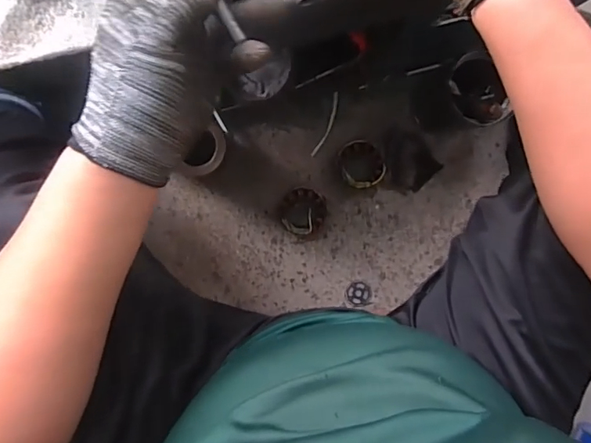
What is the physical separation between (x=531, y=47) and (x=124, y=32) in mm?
274

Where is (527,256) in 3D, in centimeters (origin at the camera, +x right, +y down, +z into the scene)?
(21.2, 3.2, 41.2)

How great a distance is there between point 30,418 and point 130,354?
88mm

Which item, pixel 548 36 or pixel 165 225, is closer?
pixel 548 36

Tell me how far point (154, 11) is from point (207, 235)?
22.96 inches

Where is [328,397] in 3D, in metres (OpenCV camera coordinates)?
(0.025, 0.132, 0.346)

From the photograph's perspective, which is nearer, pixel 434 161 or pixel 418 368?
pixel 418 368

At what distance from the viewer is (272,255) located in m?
0.848

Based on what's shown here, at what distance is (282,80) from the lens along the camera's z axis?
0.766m

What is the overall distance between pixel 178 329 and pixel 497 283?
1.046 ft

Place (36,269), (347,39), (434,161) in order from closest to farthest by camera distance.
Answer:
1. (36,269)
2. (347,39)
3. (434,161)

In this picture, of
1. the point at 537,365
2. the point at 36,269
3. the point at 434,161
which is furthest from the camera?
the point at 434,161

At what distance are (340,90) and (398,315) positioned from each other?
44.0cm

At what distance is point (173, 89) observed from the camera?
0.286 meters

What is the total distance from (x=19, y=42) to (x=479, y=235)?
0.448 meters

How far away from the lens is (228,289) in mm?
842

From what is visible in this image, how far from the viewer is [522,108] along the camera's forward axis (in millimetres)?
354

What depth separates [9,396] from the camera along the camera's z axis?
0.305 meters

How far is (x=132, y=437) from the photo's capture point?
1.364ft

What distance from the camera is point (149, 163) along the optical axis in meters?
0.306

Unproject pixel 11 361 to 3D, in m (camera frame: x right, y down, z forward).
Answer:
(-0.179, 0.089, 0.300)

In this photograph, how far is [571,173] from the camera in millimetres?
333

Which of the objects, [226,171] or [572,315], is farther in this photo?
[226,171]
